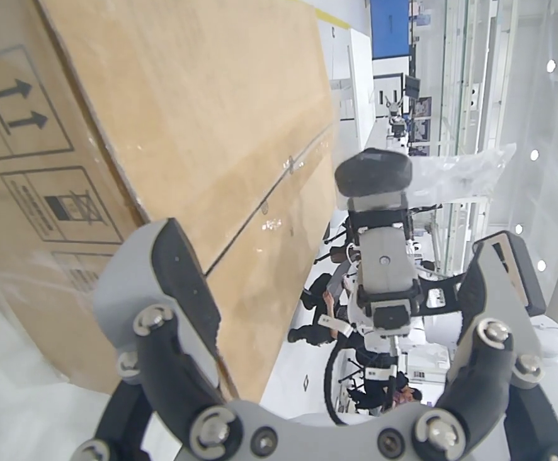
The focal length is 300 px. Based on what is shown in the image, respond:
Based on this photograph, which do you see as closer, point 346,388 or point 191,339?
point 191,339

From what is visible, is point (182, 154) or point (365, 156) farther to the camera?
point (365, 156)

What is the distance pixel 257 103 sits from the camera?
0.627 feet

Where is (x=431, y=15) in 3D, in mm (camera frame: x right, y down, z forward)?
(2845, -4104, 5202)

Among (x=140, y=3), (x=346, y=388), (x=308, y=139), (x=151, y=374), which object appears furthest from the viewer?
(x=346, y=388)

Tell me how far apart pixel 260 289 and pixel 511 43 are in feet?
22.459

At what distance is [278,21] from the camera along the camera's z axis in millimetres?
220

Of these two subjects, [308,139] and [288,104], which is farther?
[308,139]

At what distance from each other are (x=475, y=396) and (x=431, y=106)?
23.323ft

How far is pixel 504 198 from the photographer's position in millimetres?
5628

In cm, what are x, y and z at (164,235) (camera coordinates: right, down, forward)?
(-3.8, 0.2, 10.6)

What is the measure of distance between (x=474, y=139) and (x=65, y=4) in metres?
7.133

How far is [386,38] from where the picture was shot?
551.4cm

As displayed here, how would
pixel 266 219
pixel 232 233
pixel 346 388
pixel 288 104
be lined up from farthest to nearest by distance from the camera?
1. pixel 346 388
2. pixel 288 104
3. pixel 266 219
4. pixel 232 233

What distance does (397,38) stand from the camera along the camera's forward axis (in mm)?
5414

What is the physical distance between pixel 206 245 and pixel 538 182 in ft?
23.428

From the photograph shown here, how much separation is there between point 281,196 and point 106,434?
17.3cm

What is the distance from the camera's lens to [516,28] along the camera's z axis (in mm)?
4452

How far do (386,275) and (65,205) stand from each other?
20.1 centimetres

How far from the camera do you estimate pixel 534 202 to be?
17.198 ft

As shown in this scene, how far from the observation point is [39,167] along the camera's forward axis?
117mm

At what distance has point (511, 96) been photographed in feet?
16.311

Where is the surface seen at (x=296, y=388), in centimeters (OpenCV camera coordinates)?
(16.1, 144.5, 274.3)
